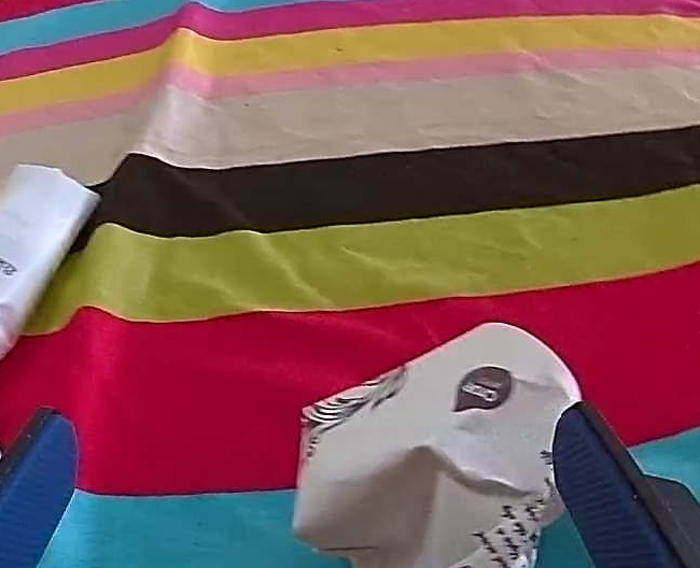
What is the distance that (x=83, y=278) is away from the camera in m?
0.235

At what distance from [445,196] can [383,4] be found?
19.3 centimetres

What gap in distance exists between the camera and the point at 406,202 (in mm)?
265

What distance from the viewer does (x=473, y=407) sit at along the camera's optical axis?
0.456 feet

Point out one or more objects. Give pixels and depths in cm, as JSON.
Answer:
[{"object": "white bag", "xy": [11, 264], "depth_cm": 22.0}, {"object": "crushed white paper cup", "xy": [430, 499], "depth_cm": 13.2}]

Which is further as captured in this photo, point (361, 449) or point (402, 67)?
point (402, 67)

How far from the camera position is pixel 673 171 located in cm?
26.8

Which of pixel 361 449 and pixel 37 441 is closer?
pixel 37 441

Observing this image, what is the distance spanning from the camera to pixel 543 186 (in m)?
0.266

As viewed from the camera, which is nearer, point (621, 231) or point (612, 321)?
point (612, 321)

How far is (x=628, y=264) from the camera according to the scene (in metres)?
0.233

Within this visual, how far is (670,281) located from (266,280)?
148 mm

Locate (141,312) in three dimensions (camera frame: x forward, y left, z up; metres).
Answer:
(0.229, 0.074, -0.011)

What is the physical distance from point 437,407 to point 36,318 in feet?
0.533

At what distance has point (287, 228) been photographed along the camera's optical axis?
25.8 cm

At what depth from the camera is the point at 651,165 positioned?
27.2 centimetres

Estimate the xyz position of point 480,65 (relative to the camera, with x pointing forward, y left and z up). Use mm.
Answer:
(337, -71, 116)

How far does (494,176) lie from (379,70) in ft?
0.342
